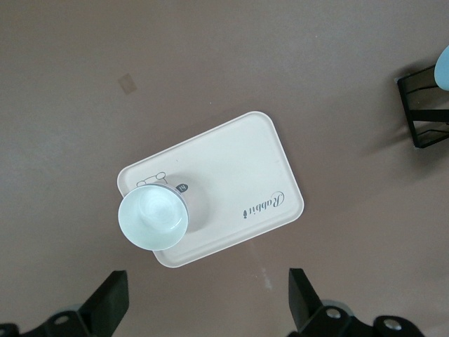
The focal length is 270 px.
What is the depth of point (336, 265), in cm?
54.5
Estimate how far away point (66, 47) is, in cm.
45.5
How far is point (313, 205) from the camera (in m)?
0.517
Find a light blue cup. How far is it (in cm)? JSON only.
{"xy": [153, 212], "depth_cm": 50.5}
